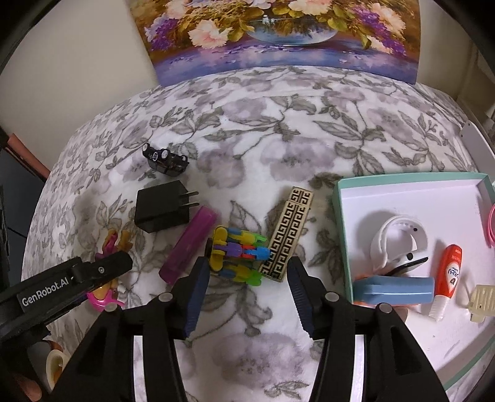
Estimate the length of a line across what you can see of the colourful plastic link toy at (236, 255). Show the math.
Actual size: about 3.7 cm
Opposite edges: (230, 279), (243, 230)
Size in pixels = sqrt((243 - 230)^2 + (279 - 230)^2) = 51 px
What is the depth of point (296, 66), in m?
0.276
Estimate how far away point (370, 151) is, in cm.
17.2
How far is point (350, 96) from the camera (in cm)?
21.3
